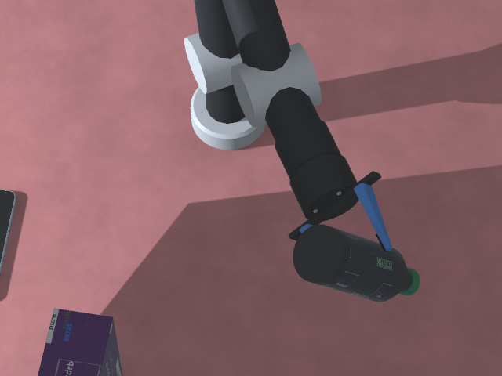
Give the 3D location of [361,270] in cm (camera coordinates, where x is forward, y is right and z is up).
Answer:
(223.2, 11.5, -8.5)

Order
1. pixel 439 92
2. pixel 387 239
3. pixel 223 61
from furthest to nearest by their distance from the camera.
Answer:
pixel 439 92, pixel 223 61, pixel 387 239

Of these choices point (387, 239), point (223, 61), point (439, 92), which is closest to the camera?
point (387, 239)

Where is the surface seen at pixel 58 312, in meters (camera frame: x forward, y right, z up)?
(2.432, -0.217, -0.140)

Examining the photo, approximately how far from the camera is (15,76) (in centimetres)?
277.4

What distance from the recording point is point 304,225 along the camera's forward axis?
2.330 m

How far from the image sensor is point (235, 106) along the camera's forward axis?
2660 millimetres

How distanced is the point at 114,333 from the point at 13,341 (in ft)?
0.625

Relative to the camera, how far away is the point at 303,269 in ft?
7.293

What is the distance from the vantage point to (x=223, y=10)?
250.3 centimetres

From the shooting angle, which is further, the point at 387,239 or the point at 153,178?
the point at 153,178

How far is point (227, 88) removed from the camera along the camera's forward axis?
262.1 cm

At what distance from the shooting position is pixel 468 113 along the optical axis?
273.5cm

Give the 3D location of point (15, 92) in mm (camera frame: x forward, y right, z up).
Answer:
(2763, -301, 123)

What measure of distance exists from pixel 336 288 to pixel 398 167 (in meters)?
0.486

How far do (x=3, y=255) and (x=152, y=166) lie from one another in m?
0.220

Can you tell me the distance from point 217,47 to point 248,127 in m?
0.168

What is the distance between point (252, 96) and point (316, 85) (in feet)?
0.240

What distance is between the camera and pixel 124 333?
8.515 ft

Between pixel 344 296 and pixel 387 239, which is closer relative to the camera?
pixel 387 239

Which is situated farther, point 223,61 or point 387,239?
point 223,61

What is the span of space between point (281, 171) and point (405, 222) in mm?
169

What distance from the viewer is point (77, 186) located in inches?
106.07
